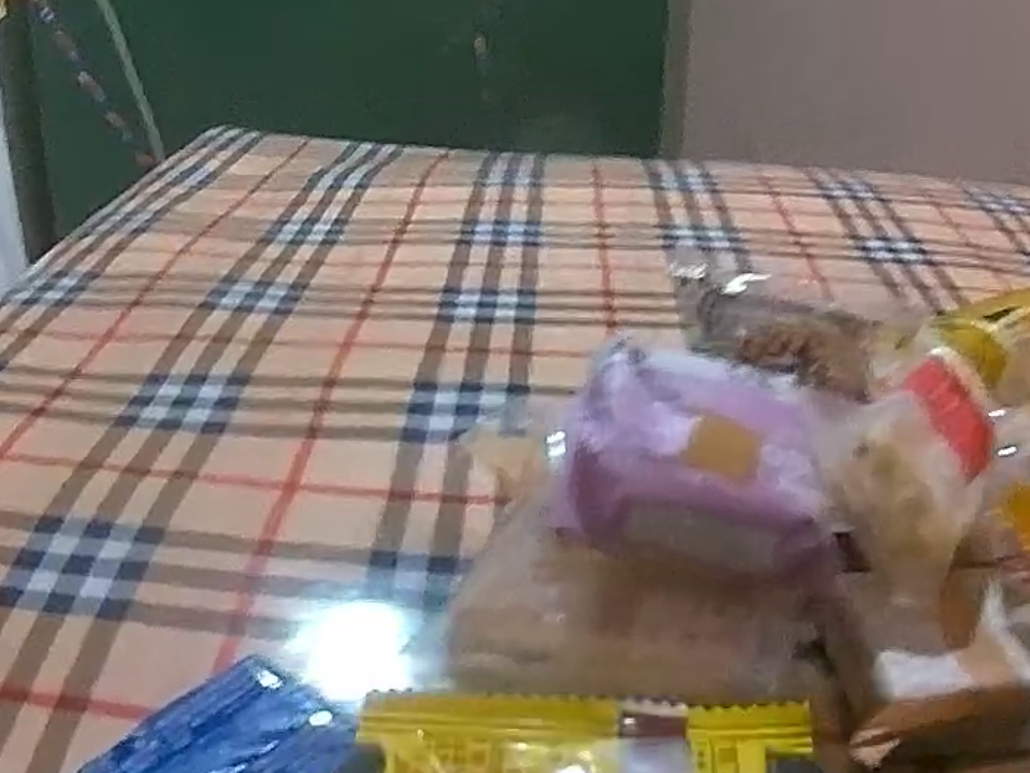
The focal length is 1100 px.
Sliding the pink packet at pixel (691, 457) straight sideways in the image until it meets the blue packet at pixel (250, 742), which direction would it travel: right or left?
Left
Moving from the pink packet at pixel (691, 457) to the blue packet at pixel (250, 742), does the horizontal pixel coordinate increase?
No
